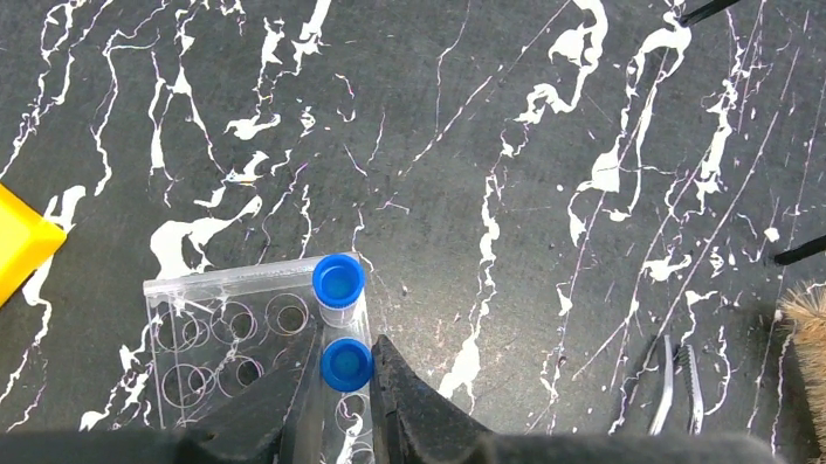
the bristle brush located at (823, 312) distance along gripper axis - 0.038 m
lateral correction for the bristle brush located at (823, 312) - right
